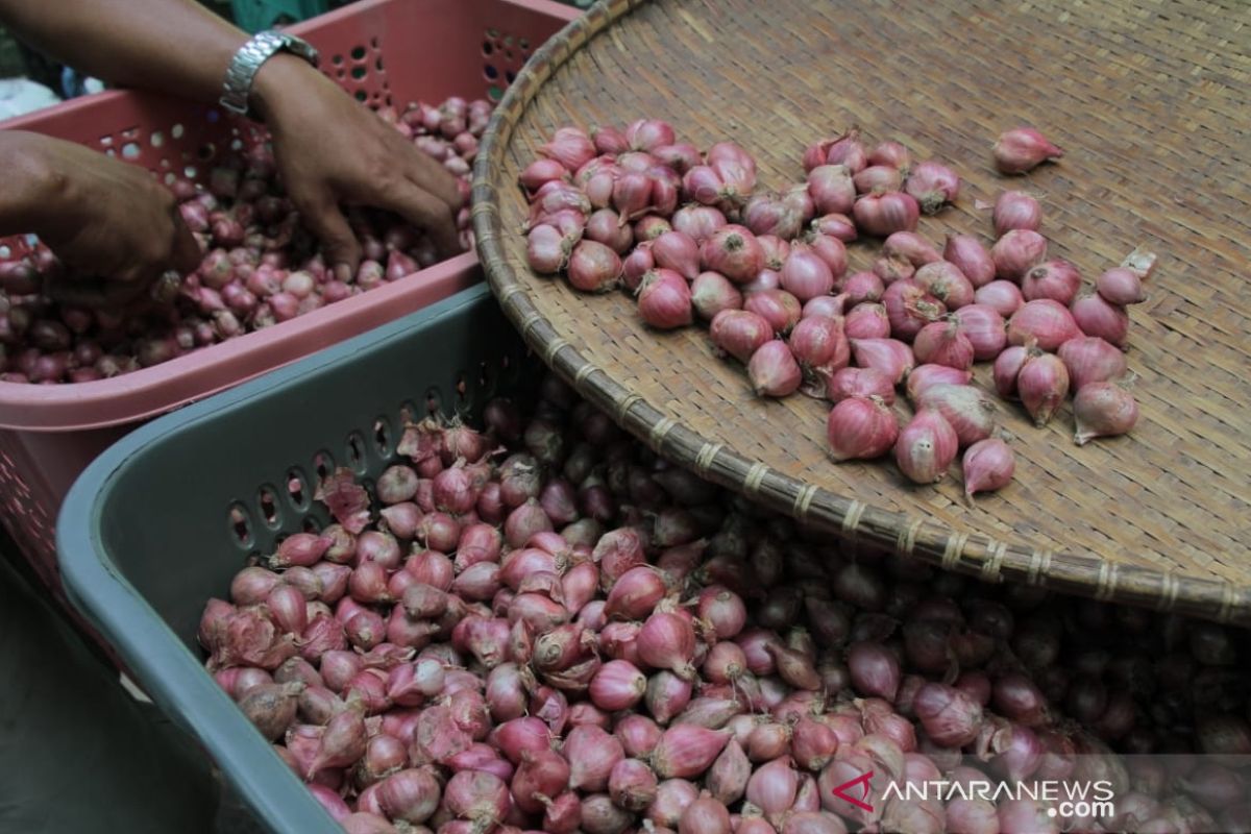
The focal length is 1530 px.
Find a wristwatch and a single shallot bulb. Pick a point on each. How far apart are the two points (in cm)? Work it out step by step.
Wristwatch: pixel (254, 64), depth ≈ 91.0 cm
Single shallot bulb: pixel (961, 409), depth ≈ 73.5 cm
Gap in the image plane ≈ 43.5 cm
Depth gap = 91.0 − 73.5 = 17.5 cm
Straight-line distance = √(gap in the image plane² + depth gap²) = √(43.5² + 17.5²) = 46.9 cm
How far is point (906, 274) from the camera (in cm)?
83.1
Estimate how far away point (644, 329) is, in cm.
81.4
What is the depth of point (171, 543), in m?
0.756
